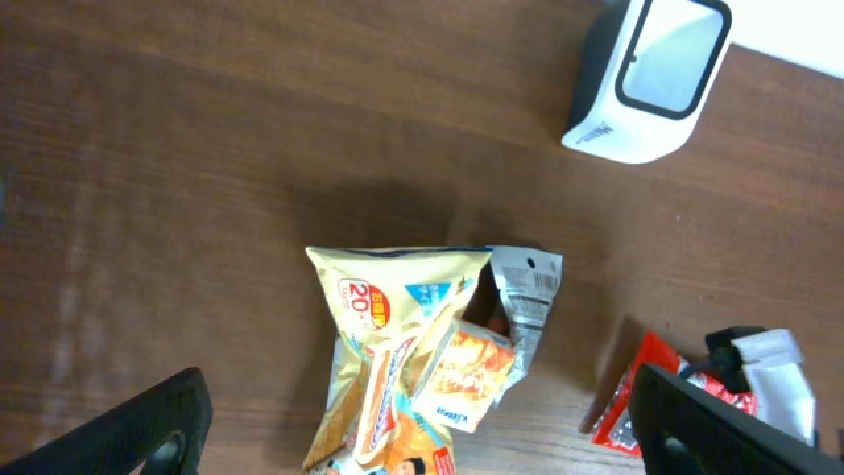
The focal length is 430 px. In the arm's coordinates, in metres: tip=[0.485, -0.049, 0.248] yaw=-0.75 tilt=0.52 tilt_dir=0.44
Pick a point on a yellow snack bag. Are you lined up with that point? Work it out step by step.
Yellow snack bag: pixel (400, 290)
Where the gripper would land: (362, 297)
Gap right in the picture ≈ 0.025 m
Gap up in the picture ≈ 0.004 m
Picture right, in the arm's axes = (cos(yaw), sin(yaw)) = (cos(-0.75), sin(-0.75)) = (0.732, -0.682)
Picture up, in the arm's axes = (-sin(yaw), cos(yaw)) = (0.682, 0.732)
Move = gap right · picture right + gap up · picture up = 0.025 · (0.732, -0.682) + 0.004 · (0.682, 0.732) = (0.021, -0.014) m
New position = tip + move = (0.485, -0.049) + (0.021, -0.014) = (0.506, -0.063) m
Distance to move = √(0.021² + (-0.014)²) = 0.025 m
Lined up (within 0.02 m)? 0.025 ≥ 0.02, so no
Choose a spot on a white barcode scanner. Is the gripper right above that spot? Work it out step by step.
White barcode scanner: pixel (657, 40)
Where the gripper would land: (362, 297)
Gap right in the picture ≈ 0.211 m
Gap up in the picture ≈ 0.186 m
Picture right, in the arm's axes = (cos(yaw), sin(yaw)) = (cos(-0.75), sin(-0.75)) = (0.732, -0.682)
Picture up, in the arm's axes = (-sin(yaw), cos(yaw)) = (0.682, 0.732)
Move = gap right · picture right + gap up · picture up = 0.211 · (0.732, -0.682) + 0.186 · (0.682, 0.732) = (0.281, -0.008) m
New position = tip + move = (0.485, -0.049) + (0.281, -0.008) = (0.766, -0.057) m
Distance to move = √(0.281² + (-0.008)²) = 0.281 m
Lined up (within 0.02 m)? 0.281 ≥ 0.02, so no
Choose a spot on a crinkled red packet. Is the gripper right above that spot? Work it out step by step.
Crinkled red packet: pixel (613, 428)
Where the gripper would land: (362, 297)
Gap right in the picture ≈ 0.230 m
Gap up in the picture ≈ -0.128 m
Picture right, in the arm's axes = (cos(yaw), sin(yaw)) = (cos(-0.75), sin(-0.75)) = (0.732, -0.682)
Picture up, in the arm's axes = (-sin(yaw), cos(yaw)) = (0.682, 0.732)
Move = gap right · picture right + gap up · picture up = 0.230 · (0.732, -0.682) + (-0.128) · (0.682, 0.732) = (0.081, -0.251) m
New position = tip + move = (0.485, -0.049) + (0.081, -0.251) = (0.566, -0.300) m
Distance to move = √(0.081² + (-0.251)²) = 0.264 m
Lined up (within 0.02 m)? 0.264 ≥ 0.02, so no
